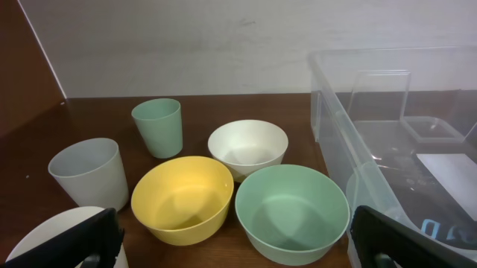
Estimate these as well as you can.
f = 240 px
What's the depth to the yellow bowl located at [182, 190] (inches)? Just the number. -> 12.4
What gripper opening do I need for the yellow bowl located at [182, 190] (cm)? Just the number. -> 10.5
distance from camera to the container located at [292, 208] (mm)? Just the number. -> 306
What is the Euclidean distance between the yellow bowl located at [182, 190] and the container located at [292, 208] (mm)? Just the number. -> 142
